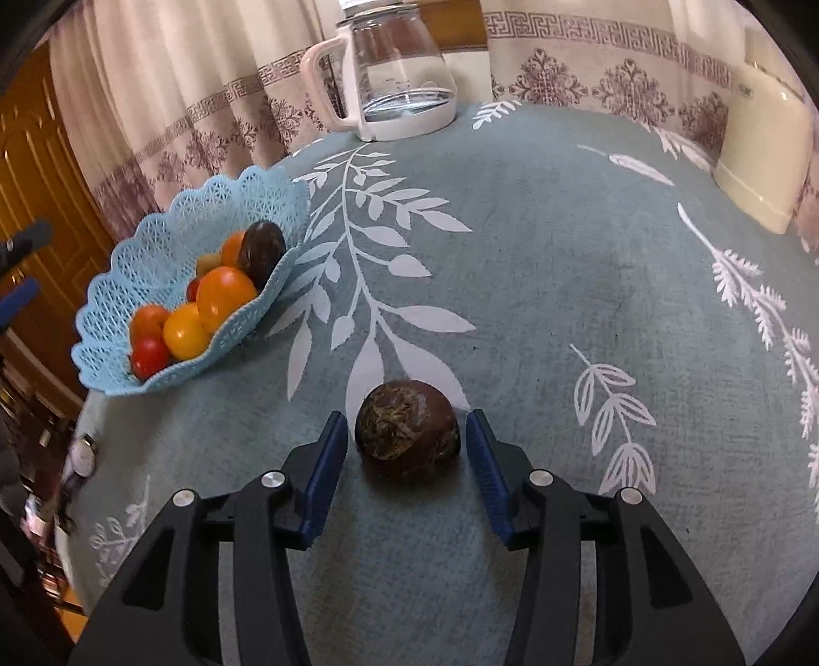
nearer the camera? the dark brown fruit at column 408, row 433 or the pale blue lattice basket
the dark brown fruit
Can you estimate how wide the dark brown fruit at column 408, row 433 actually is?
approx. 0.038 metres
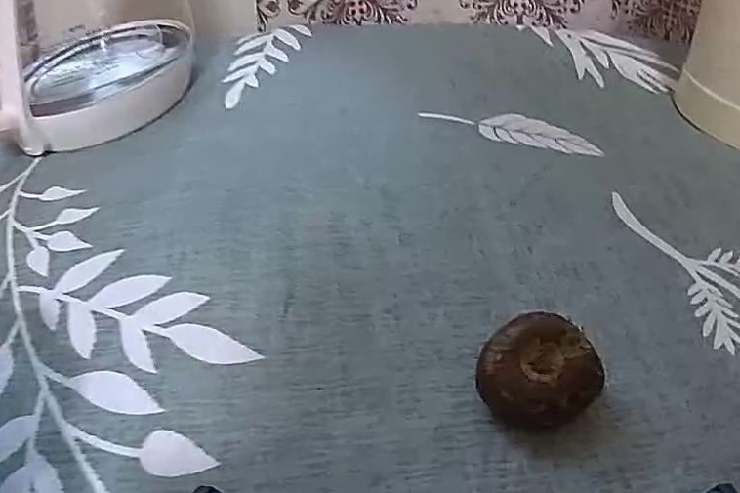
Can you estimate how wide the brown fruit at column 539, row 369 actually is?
approx. 0.042 metres
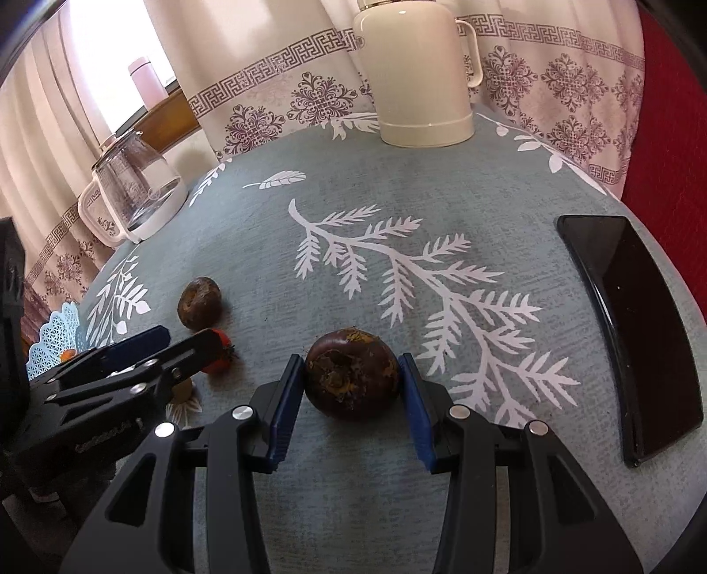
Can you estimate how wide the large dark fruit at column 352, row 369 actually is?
approx. 0.039 metres
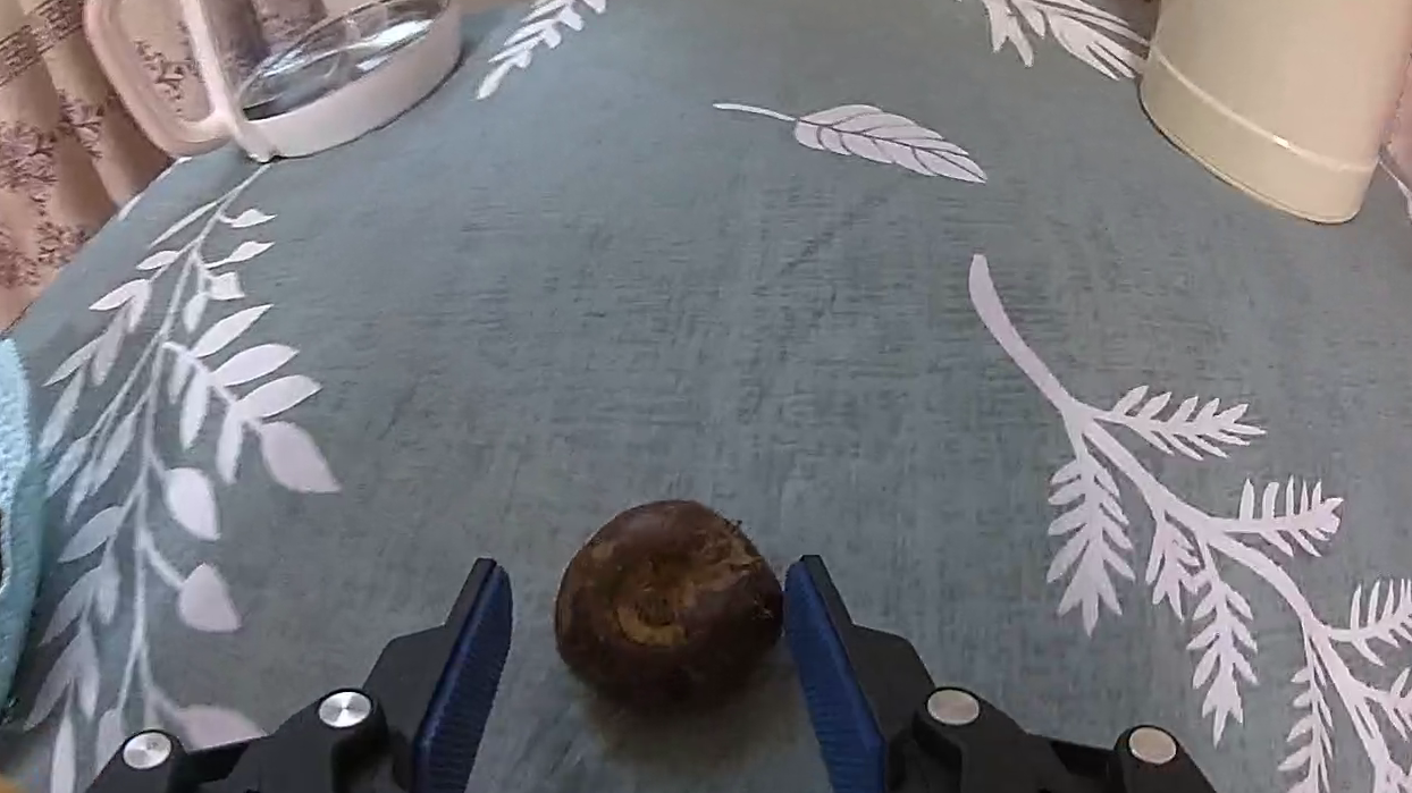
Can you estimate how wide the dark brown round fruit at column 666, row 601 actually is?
approx. 0.040 metres
